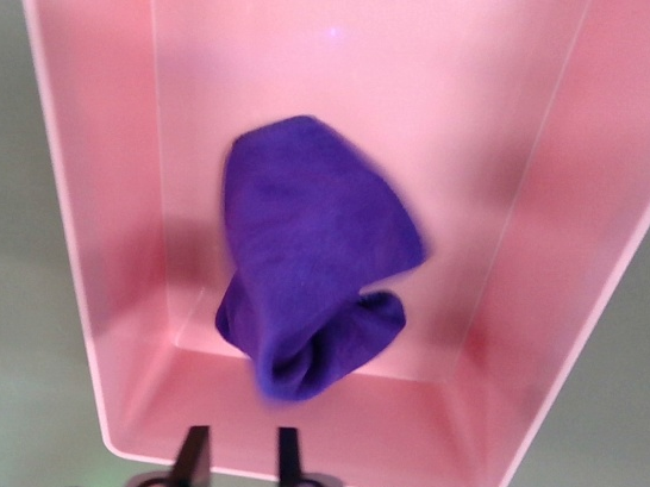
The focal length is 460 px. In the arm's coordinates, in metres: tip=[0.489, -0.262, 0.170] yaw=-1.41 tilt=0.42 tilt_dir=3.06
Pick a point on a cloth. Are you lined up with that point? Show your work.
Cloth: at (310, 273)
Where the gripper would land: (275, 300)
Offset right in the picture ≈ 0.018 m
Offset up in the picture ≈ 0.013 m
Picture right, in the arm's axes = (cos(yaw), sin(yaw)) = (cos(-1.41), sin(-1.41)) = (0.160, -0.987)
Picture up, in the arm's axes = (-sin(yaw), cos(yaw)) = (0.987, 0.160)
Move = offset right × picture right + offset up × picture up = 0.018 × (0.160, -0.987) + 0.013 × (0.987, 0.160) = (0.016, -0.016) m
Target = tip + move = (0.489, -0.262) + (0.016, -0.016) = (0.505, -0.278) m
Distance to move = √(0.016² + (-0.016)²) = 0.023 m
Lined up (within 0.02 m)? 0.023 ≥ 0.02, so no
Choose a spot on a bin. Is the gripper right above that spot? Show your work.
Bin: at (120, 393)
Where the gripper would land: (275, 300)
Offset right in the picture ≈ -0.097 m
Offset up in the picture ≈ -0.069 m
Picture right, in the arm's axes = (cos(yaw), sin(yaw)) = (cos(-1.41), sin(-1.41)) = (0.160, -0.987)
Picture up, in the arm's axes = (-sin(yaw), cos(yaw)) = (0.987, 0.160)
Move = offset right × picture right + offset up × picture up = -0.097 × (0.160, -0.987) + (-0.069) × (0.987, 0.160) = (-0.084, 0.085) m
Target = tip + move = (0.489, -0.262) + (-0.084, 0.085) = (0.405, -0.177) m
Distance to move = √((-0.084)² + 0.085²) = 0.120 m
Lined up (within 0.02 m)? 0.120 ≥ 0.02, so no
